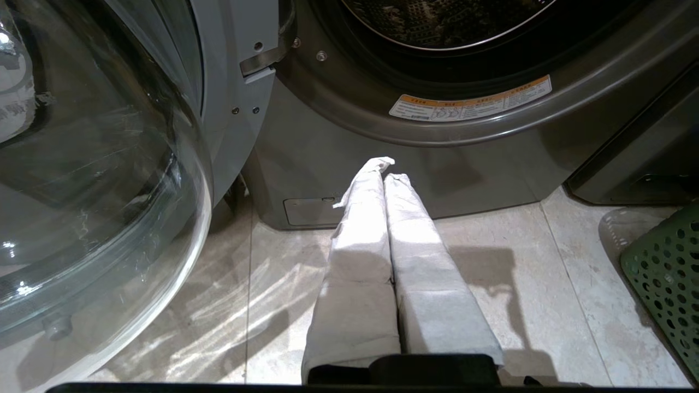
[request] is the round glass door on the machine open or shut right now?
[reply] Open
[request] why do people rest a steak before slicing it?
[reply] Resting lets the juices settle back into the meat, so less runs out when it's cut.
[request] Okay, point (266, 48) versus the basket at (666, 273): which one's closer to the camera?
[reply] point (266, 48)
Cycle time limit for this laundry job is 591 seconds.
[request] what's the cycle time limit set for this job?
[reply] The cycle time limit is 591 seconds.
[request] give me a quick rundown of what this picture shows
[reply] Two white-wrapped gripper fingers point toward a grey front-loading washer or dryer with its round glass door open, on a pale tiled floor with part of a green basket at the right.
[request] What's the camera's distance to point (592, 171)? Give it in centimetres.
[reply] 74.8
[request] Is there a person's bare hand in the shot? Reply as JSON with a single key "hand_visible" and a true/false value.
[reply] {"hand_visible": false}
